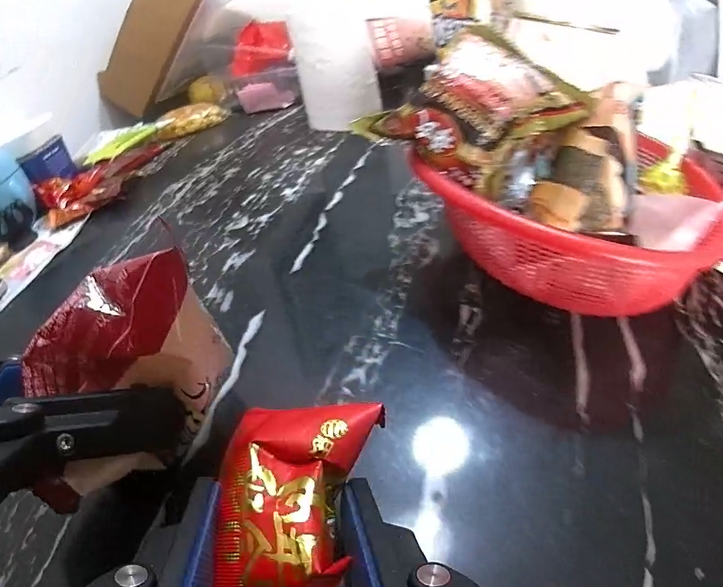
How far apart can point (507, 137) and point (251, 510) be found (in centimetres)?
17.7

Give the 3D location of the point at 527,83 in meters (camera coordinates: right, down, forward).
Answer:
(0.076, -0.096, 0.174)

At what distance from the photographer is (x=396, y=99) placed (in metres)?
0.49

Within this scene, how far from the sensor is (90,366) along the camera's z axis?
0.10 metres

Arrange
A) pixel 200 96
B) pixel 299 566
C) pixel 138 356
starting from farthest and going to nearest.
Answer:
pixel 200 96 > pixel 138 356 > pixel 299 566

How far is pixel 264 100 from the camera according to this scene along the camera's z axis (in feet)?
1.68

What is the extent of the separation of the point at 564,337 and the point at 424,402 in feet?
0.25

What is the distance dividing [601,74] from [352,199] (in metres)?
0.20

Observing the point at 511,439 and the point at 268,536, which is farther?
the point at 511,439

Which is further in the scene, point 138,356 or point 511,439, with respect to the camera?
point 511,439

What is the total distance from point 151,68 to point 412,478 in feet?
1.98

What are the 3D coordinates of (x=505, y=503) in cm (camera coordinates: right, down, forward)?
(5.2, 6.8, 13.4)

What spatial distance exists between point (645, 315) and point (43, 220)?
51.2cm

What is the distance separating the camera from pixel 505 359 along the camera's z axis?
183mm

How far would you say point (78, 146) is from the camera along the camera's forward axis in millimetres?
517

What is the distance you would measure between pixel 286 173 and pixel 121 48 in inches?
14.98

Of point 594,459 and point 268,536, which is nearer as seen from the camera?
point 268,536

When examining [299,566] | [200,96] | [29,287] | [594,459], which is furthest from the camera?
[200,96]

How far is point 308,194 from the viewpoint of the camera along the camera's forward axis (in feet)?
1.05

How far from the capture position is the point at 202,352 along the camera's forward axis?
0.422 feet

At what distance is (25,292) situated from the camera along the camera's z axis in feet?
0.93

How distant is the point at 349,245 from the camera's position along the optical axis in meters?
0.26

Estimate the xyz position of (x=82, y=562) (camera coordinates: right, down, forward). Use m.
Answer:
(-0.105, 0.101, 0.121)
